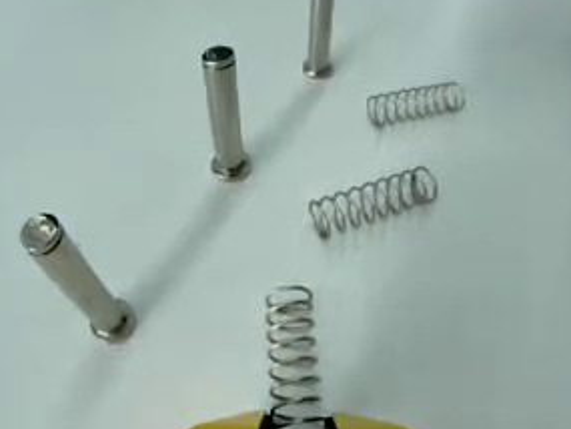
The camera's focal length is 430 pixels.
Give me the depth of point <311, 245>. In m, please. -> 0.160 metres
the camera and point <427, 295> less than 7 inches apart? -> Yes
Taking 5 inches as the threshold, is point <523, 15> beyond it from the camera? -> Yes
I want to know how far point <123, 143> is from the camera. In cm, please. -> 19.3 centimetres
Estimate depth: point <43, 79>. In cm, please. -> 23.1 centimetres
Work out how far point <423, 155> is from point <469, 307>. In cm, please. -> 7.7 centimetres
